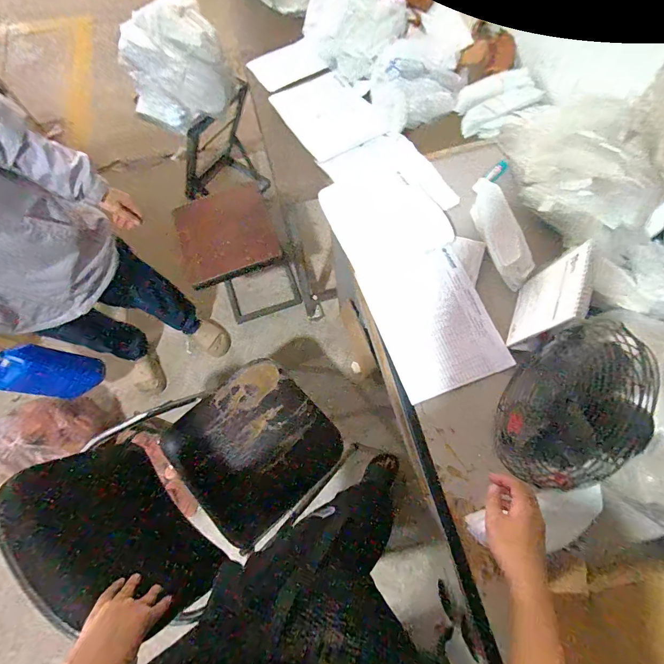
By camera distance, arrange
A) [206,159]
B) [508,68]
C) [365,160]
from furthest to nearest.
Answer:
[206,159], [508,68], [365,160]

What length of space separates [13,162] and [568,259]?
103.0 cm

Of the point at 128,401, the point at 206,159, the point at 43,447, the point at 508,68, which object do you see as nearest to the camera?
the point at 508,68

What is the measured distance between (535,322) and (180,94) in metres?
1.316

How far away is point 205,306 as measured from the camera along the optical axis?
1.636 meters

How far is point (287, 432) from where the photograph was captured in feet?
3.291

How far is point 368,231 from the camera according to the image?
77.8 cm

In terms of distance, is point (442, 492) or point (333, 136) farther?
point (333, 136)

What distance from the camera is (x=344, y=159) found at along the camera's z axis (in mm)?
873

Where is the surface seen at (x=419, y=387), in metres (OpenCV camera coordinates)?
(0.168, 0.107, 0.671)

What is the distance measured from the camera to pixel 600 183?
2.136 ft

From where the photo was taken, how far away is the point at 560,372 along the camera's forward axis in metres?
0.454

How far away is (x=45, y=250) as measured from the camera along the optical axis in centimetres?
76.3

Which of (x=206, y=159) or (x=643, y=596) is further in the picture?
(x=206, y=159)

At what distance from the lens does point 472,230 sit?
75.6 centimetres

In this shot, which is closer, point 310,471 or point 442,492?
point 442,492

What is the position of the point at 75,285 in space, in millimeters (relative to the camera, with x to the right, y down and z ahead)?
(-600, -105, 848)

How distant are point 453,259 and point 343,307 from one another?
790mm

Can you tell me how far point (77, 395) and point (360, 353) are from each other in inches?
41.49

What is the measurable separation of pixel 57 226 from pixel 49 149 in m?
0.145

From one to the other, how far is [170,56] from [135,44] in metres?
0.156

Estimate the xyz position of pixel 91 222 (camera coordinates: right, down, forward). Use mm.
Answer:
(-584, -265, 885)

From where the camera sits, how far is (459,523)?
0.584 meters
